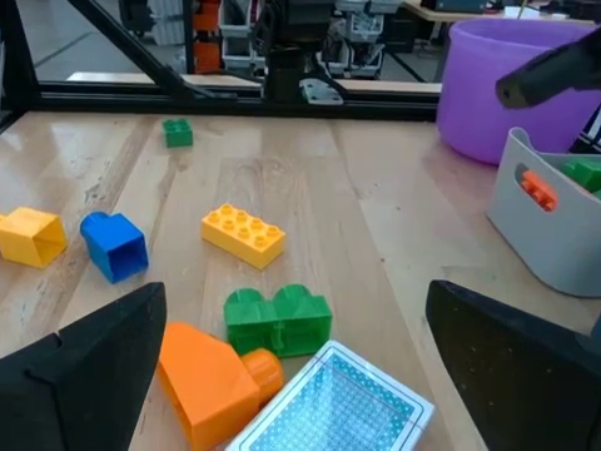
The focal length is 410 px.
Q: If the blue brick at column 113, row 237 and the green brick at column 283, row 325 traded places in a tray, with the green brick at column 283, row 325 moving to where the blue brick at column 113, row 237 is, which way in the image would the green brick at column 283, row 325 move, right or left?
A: Left.
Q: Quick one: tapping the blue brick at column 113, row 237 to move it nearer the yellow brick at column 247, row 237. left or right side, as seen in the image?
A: Left.
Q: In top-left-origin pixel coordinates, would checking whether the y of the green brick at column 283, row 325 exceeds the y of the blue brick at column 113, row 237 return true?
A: Yes.
